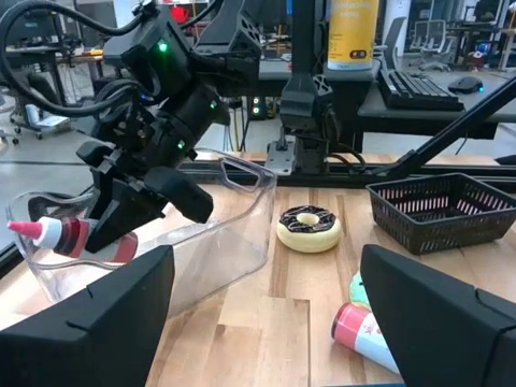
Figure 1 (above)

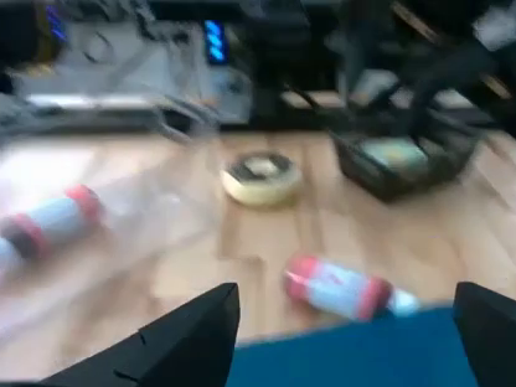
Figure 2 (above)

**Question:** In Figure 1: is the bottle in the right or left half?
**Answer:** left

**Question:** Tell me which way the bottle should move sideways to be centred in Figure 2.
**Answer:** left

